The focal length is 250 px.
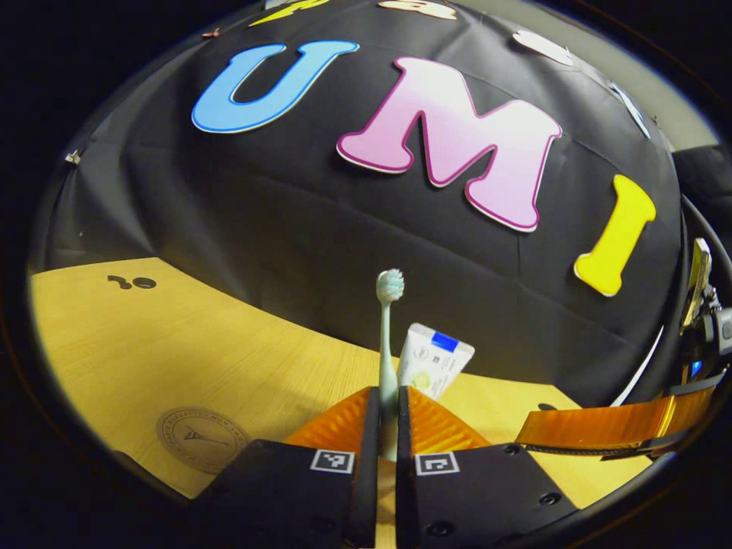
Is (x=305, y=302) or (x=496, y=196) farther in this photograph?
(x=305, y=302)

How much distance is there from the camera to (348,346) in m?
0.454

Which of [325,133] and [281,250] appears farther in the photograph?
[281,250]

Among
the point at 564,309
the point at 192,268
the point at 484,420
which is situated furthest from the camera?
the point at 192,268

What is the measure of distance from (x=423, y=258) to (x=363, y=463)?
0.340m

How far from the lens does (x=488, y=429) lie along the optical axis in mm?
267

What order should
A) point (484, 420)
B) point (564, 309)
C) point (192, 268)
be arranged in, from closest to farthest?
point (484, 420), point (564, 309), point (192, 268)

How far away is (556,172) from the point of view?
0.302m

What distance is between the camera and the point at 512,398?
0.372m

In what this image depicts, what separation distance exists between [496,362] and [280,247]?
493 mm

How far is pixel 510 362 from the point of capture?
42.4cm

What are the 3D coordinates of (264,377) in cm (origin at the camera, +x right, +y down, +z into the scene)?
(-14.2, 15.6, 28.7)

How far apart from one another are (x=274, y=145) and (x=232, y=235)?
7.94 inches

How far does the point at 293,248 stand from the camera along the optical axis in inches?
15.74

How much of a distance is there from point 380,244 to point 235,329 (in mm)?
294

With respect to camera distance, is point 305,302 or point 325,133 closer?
point 325,133

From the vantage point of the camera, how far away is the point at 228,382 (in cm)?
24.6

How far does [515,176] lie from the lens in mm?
312

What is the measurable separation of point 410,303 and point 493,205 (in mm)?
227

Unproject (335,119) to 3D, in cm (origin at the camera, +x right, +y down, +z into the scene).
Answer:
(-5.7, -28.1, 31.5)

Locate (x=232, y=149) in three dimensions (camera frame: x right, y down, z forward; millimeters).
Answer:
(-249, -254, 336)

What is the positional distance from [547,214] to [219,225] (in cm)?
60.0

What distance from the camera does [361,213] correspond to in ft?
1.187
